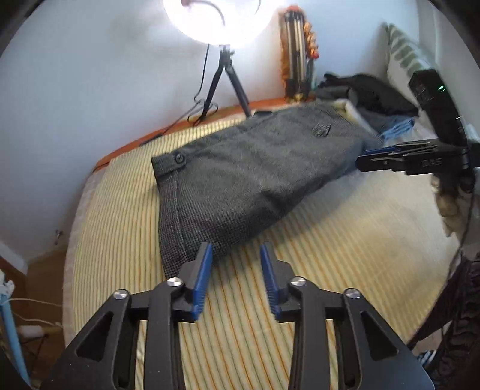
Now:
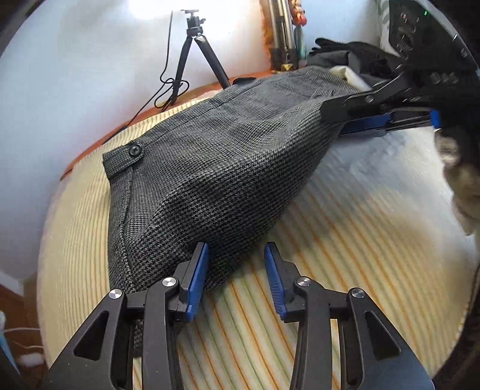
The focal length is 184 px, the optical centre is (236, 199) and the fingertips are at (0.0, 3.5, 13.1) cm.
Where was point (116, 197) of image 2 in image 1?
[164, 193]
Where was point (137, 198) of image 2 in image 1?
[182, 196]
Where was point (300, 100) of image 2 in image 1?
[304, 131]
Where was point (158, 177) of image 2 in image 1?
[199, 182]
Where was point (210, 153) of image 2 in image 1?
[237, 168]
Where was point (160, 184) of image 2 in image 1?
[201, 188]
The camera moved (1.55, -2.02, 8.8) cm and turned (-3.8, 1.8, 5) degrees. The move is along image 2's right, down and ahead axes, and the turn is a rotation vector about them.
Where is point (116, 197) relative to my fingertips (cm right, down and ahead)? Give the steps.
In image 1: (164, 193)
Lens distortion: too large to triangulate
Depth ≈ 17.3 cm
Right of the camera ≈ -13.3 cm
Down from the camera ≈ -0.2 cm
Offset = (right, down, depth) - fingertips = (-13.3, -0.2, 17.3) - (0.0, 3.5, 13.1) = (-13.3, -3.7, 4.2) cm
Is that point where the fingertips would close? no
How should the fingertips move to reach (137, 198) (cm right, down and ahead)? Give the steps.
In image 1: (182, 196)
Lens distortion: too large to triangulate
Depth ≈ 16.2 cm
Right of the camera ≈ -9.7 cm
Down from the camera ≈ -0.1 cm
Offset = (right, down, depth) - fingertips = (-9.7, -0.1, 16.2) - (0.0, 3.5, 13.1) = (-9.7, -3.6, 3.1) cm
Is that point where the fingertips would close? no
